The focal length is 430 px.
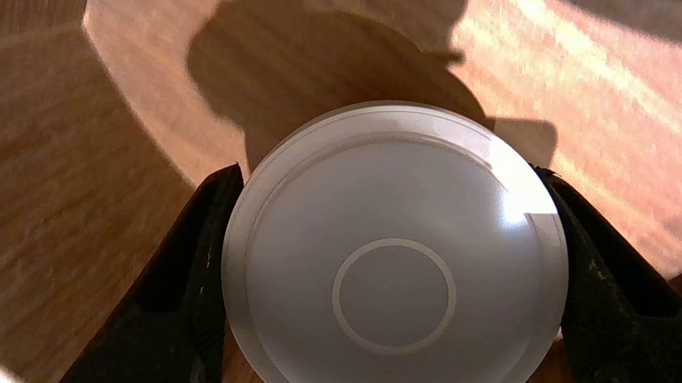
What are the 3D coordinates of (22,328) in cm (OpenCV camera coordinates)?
(-9.6, 4.1, 12.6)

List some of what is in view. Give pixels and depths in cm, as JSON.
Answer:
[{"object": "white round disc", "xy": [394, 264], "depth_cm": 8.3}, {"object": "open drawer", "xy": [41, 165], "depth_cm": 14.6}]

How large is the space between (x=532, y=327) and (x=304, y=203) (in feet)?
0.167

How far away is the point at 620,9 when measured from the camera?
0.411ft

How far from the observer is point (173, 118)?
18.5 cm

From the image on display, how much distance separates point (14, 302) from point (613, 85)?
0.198 m

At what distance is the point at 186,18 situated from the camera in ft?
0.521

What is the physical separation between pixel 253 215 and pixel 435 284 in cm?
3.8

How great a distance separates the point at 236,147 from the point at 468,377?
133 millimetres

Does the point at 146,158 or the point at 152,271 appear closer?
the point at 152,271

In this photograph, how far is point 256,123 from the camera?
0.175 m

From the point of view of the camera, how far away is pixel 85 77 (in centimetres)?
17.0

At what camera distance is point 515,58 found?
13.9cm

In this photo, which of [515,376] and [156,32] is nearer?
[515,376]

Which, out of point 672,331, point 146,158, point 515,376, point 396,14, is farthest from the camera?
point 146,158

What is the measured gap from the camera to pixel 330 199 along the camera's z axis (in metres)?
0.082

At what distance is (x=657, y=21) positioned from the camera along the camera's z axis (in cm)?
12.4

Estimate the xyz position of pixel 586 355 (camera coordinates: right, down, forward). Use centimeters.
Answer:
(4.5, 3.0, 7.9)
